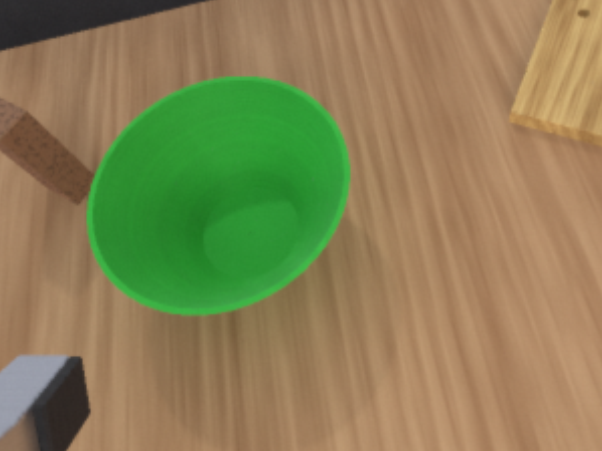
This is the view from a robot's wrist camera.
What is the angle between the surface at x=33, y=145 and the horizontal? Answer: 90°
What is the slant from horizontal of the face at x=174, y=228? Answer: 58°
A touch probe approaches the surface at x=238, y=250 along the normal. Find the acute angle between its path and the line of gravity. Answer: 0°
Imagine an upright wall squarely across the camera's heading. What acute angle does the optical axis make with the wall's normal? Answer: 62°
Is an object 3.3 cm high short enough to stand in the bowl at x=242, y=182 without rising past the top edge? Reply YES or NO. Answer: YES
